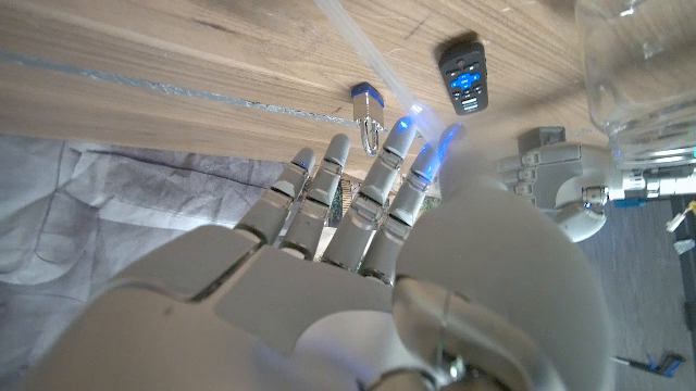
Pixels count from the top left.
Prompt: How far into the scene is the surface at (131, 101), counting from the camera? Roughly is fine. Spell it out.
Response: three hundred eight millimetres

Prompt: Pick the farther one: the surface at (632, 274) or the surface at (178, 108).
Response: the surface at (632, 274)

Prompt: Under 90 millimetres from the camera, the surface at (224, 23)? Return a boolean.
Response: false

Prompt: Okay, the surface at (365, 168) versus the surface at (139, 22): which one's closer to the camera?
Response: the surface at (139, 22)

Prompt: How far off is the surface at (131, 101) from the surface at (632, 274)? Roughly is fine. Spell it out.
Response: two thousand two hundred twenty-five millimetres

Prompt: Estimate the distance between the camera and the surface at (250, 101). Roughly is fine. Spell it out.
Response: three hundred twenty-one millimetres

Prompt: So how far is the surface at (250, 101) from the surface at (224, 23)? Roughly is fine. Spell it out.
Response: one hundred twenty-four millimetres

